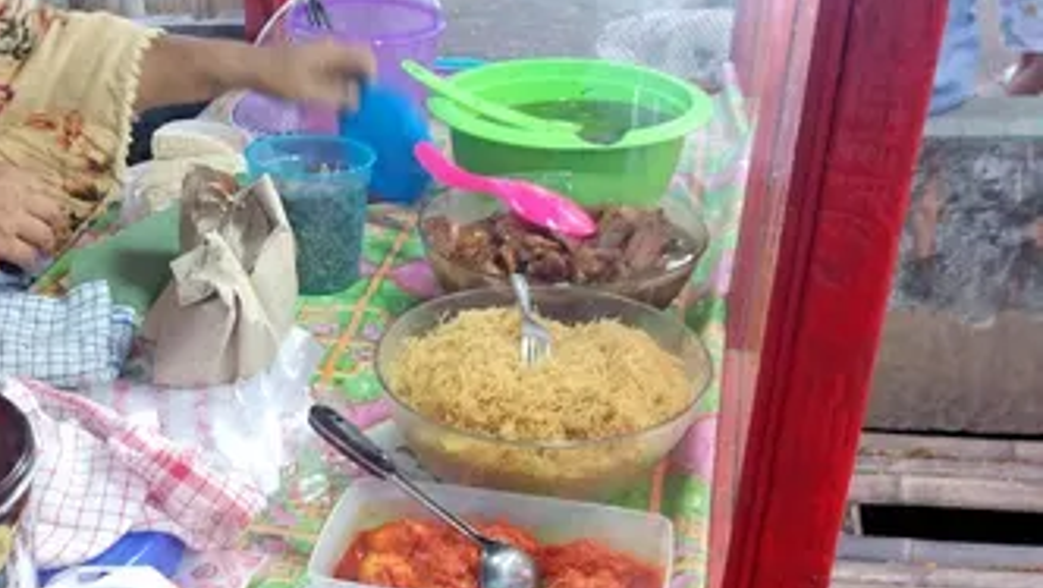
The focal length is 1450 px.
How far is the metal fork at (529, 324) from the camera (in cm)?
158.9
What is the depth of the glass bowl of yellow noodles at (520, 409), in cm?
146.5
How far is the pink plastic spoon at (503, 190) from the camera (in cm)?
183.2
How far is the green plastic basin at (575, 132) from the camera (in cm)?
195.2
